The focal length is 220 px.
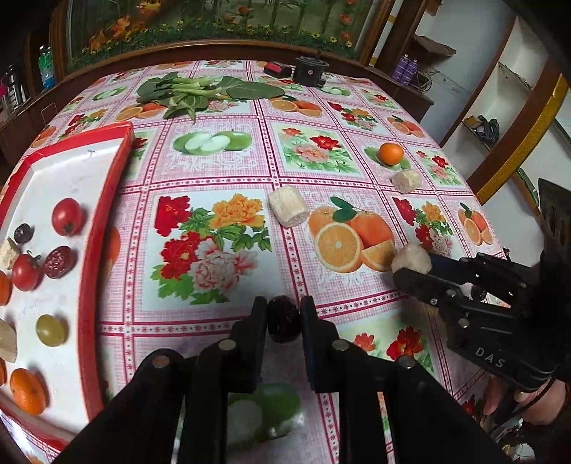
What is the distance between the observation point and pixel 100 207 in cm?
11.5

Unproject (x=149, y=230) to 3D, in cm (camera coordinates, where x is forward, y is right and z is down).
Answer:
(14.6, -10.3, -1.2)

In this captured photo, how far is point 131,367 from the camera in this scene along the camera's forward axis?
0.098 meters

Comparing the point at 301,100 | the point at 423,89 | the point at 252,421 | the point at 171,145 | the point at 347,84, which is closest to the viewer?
the point at 252,421

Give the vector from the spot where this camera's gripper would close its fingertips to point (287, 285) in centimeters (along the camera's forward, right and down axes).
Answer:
(1.9, 0.3, -0.7)

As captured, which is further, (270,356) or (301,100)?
(301,100)

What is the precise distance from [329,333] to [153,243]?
0.134 metres

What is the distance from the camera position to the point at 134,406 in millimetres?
42

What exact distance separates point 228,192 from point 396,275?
0.151 metres

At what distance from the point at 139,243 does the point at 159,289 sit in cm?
4.2

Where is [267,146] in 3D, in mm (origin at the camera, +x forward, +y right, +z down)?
(221, -17, -108)

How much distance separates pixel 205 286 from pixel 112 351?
3.23 inches

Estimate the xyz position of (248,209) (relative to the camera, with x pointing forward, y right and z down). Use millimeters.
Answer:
(175, -27, -29)

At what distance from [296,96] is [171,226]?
1.045 feet

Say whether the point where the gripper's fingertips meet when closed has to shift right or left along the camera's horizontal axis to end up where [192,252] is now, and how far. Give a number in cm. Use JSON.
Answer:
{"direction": "left", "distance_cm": 6.4}

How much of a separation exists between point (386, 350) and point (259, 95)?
0.370 metres

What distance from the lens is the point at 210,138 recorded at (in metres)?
0.212

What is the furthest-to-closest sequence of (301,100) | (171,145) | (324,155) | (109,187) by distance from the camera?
(301,100) → (324,155) → (171,145) → (109,187)

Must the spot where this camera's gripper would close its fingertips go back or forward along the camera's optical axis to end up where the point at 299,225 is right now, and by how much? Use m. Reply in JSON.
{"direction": "forward", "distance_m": 0.048}

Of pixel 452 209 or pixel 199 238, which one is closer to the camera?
pixel 199 238

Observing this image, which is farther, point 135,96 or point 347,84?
point 347,84

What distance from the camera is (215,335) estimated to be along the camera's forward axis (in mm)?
123

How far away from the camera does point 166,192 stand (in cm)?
16.7

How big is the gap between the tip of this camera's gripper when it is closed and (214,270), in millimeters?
51

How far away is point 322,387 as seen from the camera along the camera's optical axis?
65 millimetres

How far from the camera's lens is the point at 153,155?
0.185 metres

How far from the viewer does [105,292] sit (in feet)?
0.378
